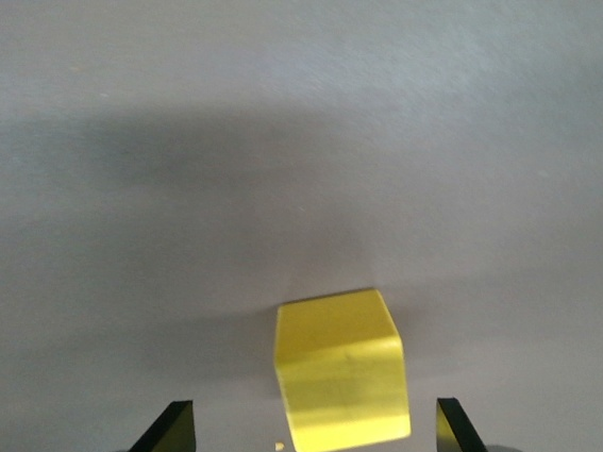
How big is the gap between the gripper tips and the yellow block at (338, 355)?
About 2.5 centimetres
